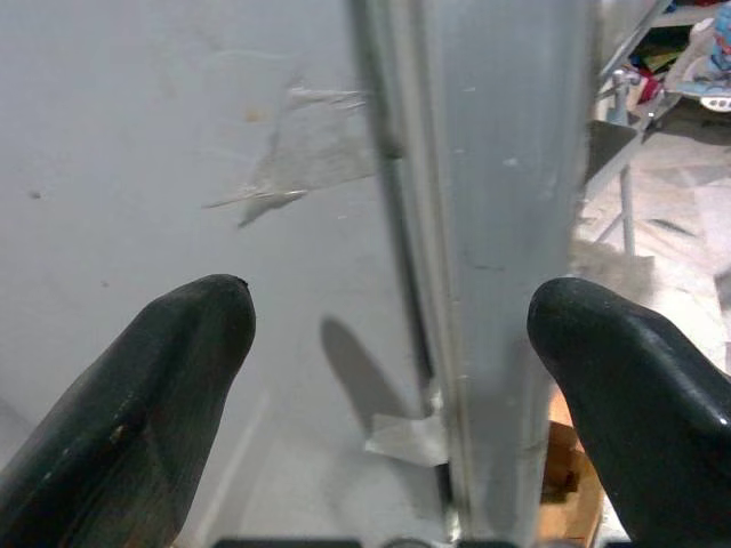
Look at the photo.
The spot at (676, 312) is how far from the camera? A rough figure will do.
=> Looks like 36 inches.
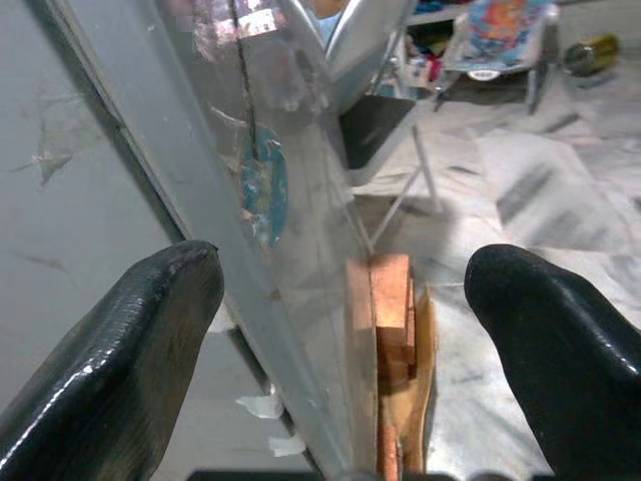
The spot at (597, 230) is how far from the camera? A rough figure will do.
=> Looks like 44 inches.
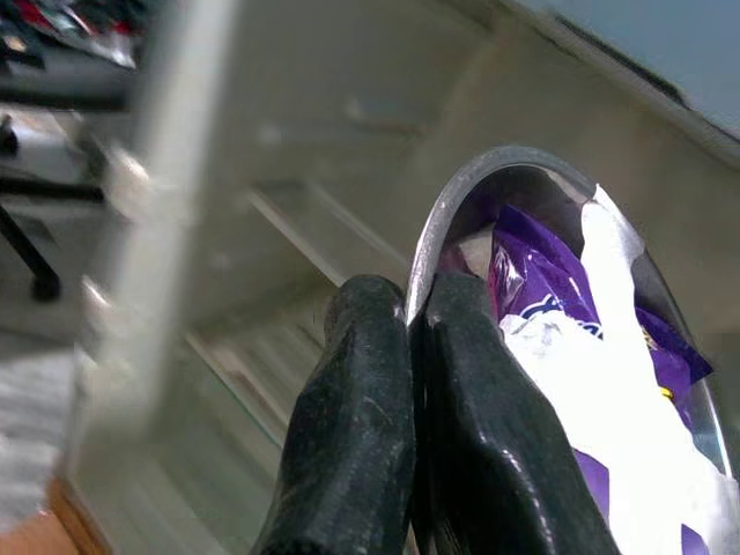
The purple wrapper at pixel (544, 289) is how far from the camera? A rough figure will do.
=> Looks like 5 inches.
